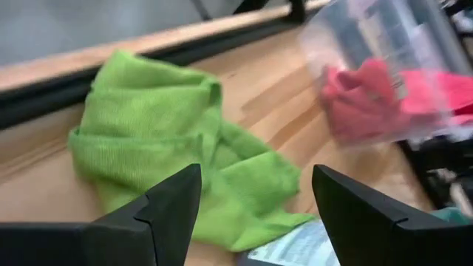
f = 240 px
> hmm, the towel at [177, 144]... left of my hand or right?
For the towel, it's left.
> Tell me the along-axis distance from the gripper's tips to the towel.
87mm or so.
